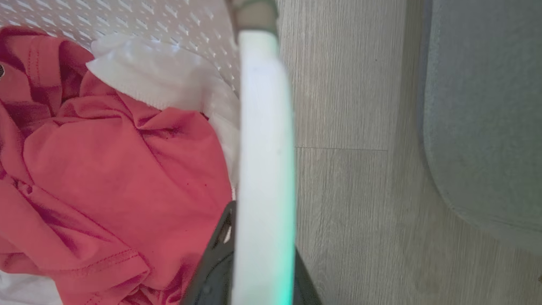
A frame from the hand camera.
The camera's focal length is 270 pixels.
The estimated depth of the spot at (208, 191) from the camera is 16.4 centimeters.
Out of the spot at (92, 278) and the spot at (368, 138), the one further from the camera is the spot at (368, 138).
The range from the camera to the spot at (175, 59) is 16.2 centimeters.
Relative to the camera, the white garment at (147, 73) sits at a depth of 15.5 centimeters.
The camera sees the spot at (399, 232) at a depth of 37.2 centimeters.
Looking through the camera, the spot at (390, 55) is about 38.1 centimeters away.
